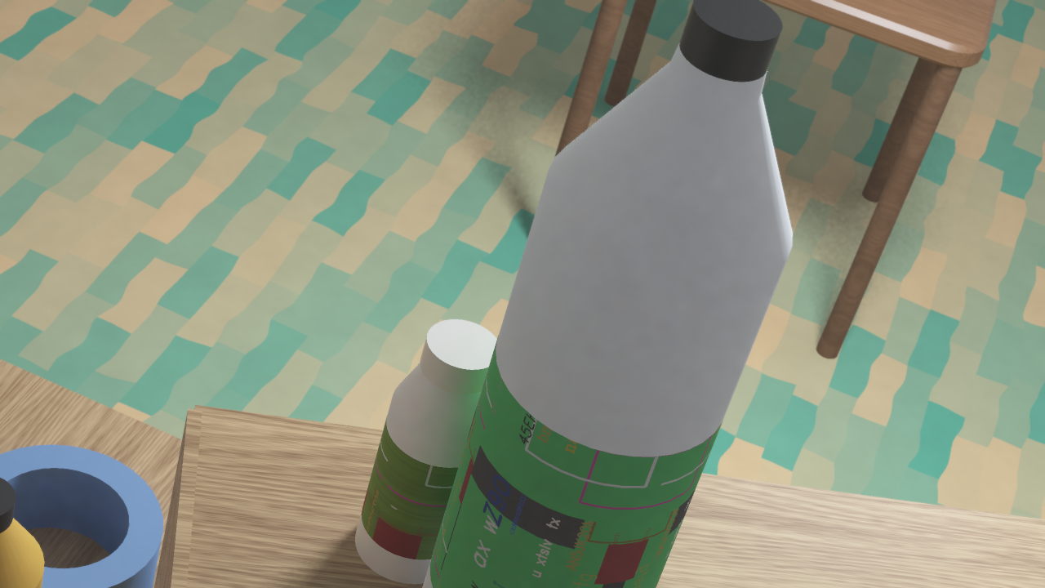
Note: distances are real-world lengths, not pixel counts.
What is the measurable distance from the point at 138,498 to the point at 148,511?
0.037ft

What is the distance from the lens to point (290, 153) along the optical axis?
264.2 cm

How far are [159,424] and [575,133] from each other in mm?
626

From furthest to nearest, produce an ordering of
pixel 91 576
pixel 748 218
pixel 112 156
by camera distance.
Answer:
pixel 112 156
pixel 91 576
pixel 748 218

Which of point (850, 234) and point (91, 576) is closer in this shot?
point (91, 576)

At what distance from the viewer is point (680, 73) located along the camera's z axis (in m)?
0.680

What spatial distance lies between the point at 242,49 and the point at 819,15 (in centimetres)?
85.2

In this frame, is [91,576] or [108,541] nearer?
[91,576]

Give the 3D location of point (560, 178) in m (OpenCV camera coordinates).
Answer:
(0.013, -0.039, 0.709)

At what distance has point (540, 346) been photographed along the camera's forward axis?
72.5 cm

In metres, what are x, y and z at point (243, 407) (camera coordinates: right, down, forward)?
(-0.301, 0.123, 2.259)

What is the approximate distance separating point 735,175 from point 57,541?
636mm

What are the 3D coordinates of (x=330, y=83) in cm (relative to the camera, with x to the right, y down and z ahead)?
(-25.6, -28.0, 278.5)

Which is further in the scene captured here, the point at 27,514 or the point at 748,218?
the point at 27,514

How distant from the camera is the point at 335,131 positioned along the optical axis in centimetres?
270.2

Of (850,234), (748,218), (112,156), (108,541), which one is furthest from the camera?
(850,234)

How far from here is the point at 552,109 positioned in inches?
112.80

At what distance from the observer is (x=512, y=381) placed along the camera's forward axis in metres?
0.744

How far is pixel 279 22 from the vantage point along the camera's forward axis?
9.424 ft

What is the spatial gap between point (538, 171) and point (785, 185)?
1.174 ft

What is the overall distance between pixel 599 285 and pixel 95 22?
85.87 inches

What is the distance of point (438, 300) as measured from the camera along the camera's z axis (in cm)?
248.2

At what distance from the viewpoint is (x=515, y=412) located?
29.37 inches
